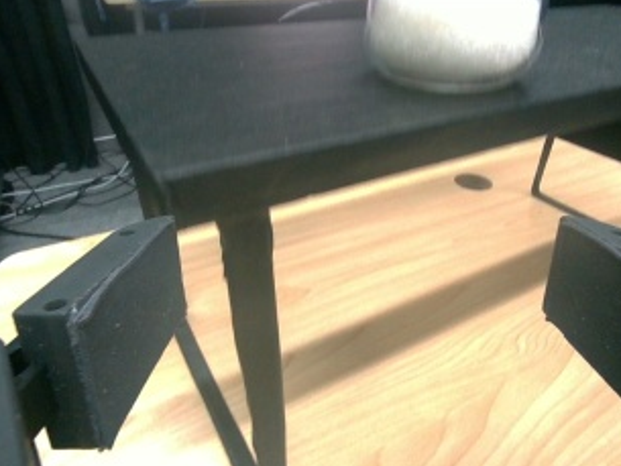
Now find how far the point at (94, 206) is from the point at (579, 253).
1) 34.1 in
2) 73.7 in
2

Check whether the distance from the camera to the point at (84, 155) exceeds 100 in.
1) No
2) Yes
1

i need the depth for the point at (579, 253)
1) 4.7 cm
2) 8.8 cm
2

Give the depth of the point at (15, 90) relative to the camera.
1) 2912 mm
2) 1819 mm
2

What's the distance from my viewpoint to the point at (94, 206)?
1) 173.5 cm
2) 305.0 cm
1

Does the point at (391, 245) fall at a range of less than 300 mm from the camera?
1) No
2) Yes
1

